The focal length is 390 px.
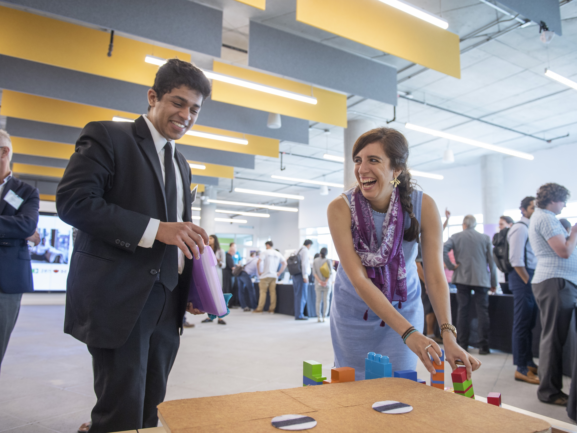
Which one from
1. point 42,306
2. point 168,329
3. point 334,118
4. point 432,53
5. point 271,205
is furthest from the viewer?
point 271,205

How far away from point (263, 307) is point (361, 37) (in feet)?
21.0

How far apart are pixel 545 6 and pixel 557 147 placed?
681 cm

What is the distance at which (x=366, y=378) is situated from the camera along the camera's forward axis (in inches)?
39.7

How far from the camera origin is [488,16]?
208 inches

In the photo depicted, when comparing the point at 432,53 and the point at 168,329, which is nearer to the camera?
the point at 168,329

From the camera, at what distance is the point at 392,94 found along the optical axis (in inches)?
240

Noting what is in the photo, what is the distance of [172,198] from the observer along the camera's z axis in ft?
3.82

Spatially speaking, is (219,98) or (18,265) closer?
(18,265)

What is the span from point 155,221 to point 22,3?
13.5 feet

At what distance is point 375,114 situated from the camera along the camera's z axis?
844cm

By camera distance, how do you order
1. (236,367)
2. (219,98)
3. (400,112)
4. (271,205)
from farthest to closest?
(271,205) → (400,112) → (219,98) → (236,367)

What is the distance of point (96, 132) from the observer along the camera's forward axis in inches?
41.2

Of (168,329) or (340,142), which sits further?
(340,142)

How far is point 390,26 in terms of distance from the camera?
4.27 meters

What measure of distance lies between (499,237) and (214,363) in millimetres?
3385

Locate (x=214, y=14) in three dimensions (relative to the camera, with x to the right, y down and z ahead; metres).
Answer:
(-0.89, -2.43, 4.76)

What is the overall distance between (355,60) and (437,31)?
1314mm

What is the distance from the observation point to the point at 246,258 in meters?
12.0

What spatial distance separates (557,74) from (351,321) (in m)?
5.31

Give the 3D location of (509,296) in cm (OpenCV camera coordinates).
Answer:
(252, 92, 443)

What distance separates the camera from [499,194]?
10257 millimetres

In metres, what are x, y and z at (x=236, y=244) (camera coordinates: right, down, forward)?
(-3.00, 1.62, 22.68)
